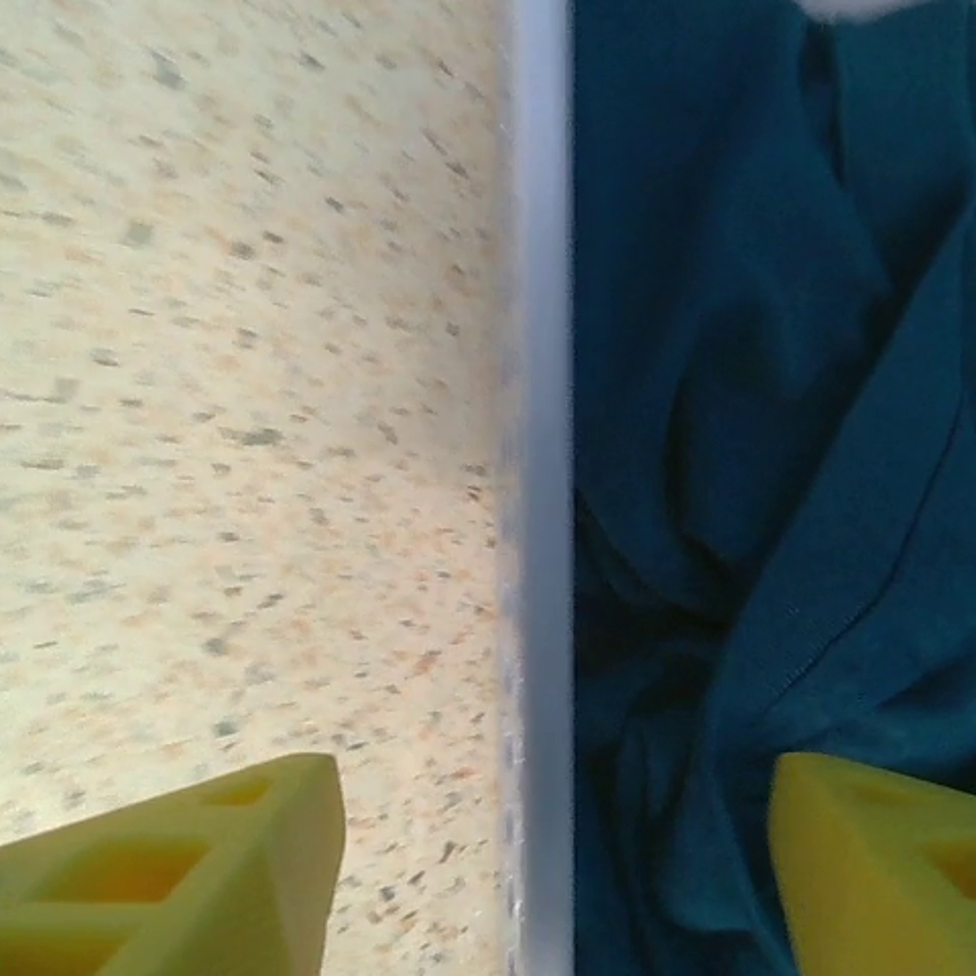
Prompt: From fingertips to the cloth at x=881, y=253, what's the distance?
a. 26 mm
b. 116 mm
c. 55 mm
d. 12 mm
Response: b

